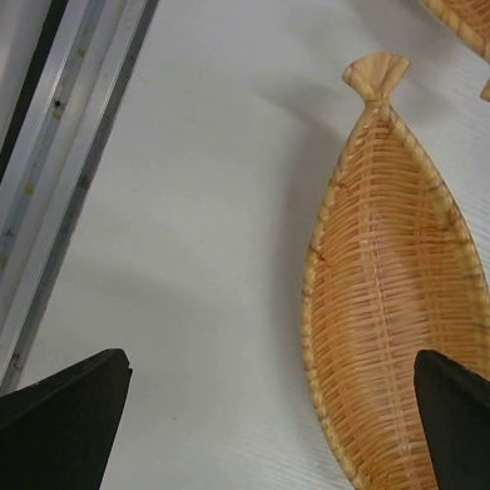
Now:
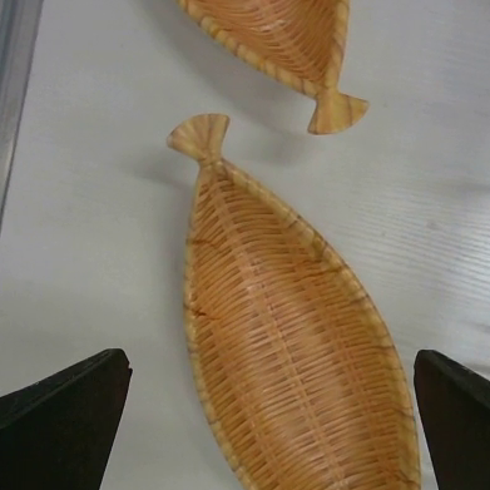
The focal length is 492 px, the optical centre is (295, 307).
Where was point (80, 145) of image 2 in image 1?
[214, 53]
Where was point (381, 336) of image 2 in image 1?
[485, 315]
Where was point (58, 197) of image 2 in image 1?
[180, 103]
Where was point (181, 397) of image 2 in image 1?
[265, 338]
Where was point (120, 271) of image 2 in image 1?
[231, 197]
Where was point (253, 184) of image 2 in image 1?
[411, 139]
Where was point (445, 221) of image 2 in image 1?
out of view
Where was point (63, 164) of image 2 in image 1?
[192, 69]
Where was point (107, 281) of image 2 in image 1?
[214, 204]
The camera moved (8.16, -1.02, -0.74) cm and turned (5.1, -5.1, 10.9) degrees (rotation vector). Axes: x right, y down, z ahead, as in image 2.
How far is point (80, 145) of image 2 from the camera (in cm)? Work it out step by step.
Same point in image 1: (214, 53)
Lens distortion: small
With the camera's turn undone = (214, 53) rotated by (-5.1, 5.1, -10.9) degrees = (221, 124)
Parallax in x = 221 - 80 = 141 px
Pixels from centre = 221 - 295 = -74 px
Depth = (focal length * move right - pixels from centre * move ahead) / parallax = (492 * 8.16 - (-74) * (-0.74)) / 141 = (4014.72 - 54.76) / 141 = 3959.96 / 141 = 28.1 cm
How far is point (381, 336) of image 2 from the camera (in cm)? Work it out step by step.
Same point in image 1: (485, 315)
Lens distortion: small
With the camera's turn undone = (485, 315) rotated by (-5.1, 5.1, -10.9) degrees = (540, 318)
Parallax in x = 540 - 381 = 159 px
Pixels from centre = 540 - 295 = 245 px
Depth = (focal length * move right - pixels from centre * move ahead) / parallax = (492 * 8.16 - 245 * (-0.74)) / 159 = (4014.72 - (-181.3)) / 159 = 4196.02 / 159 = 26.4 cm
